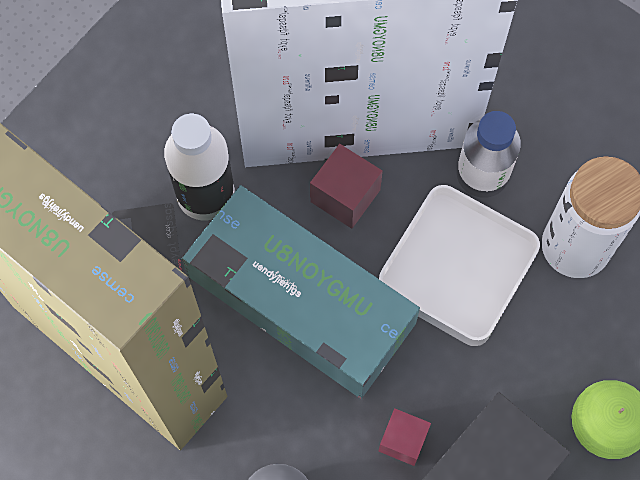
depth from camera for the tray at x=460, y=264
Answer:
1.055 m
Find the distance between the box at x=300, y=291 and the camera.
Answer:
0.997 m
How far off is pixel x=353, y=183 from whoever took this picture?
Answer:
1.036 m
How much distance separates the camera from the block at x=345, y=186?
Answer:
1.035 m
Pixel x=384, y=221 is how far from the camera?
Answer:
1.071 m
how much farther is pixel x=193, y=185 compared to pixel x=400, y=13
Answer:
0.136 m
